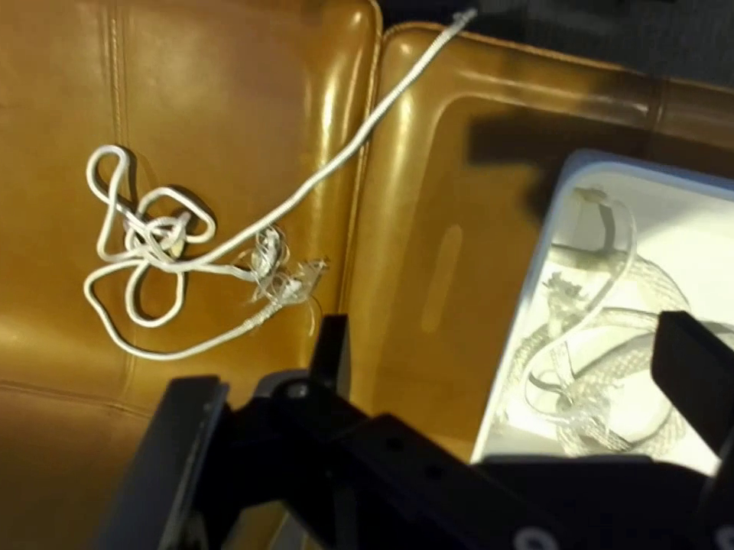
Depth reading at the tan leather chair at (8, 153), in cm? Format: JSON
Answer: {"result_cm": 52.7}
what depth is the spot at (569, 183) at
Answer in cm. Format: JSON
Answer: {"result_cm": 30.5}
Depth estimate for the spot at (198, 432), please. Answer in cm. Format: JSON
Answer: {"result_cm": 10.1}
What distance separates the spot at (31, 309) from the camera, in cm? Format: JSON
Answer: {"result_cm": 58.0}
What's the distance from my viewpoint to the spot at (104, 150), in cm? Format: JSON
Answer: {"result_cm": 50.9}
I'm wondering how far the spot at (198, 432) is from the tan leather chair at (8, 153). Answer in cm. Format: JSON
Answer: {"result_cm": 53.5}
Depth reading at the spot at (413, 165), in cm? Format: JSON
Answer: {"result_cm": 45.1}
